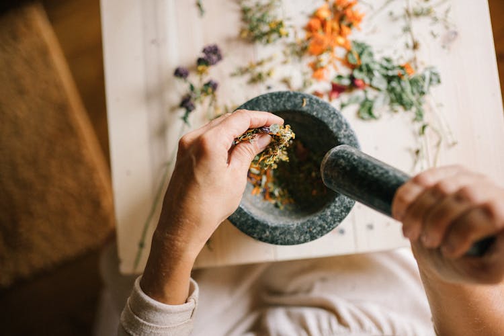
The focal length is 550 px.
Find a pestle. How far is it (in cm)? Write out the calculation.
Location: (371, 183)
Edges: (324, 156), (487, 249)
Size in the image = √((487 - 324)² + (249 - 156)²) = 188 px
True size ≈ 15.5 cm
Depth = focal length × true size / size in the image = 550 × 15.5 / 188 = 45.3 cm
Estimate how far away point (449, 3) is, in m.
0.61
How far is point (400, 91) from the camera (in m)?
0.59
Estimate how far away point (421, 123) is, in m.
0.60
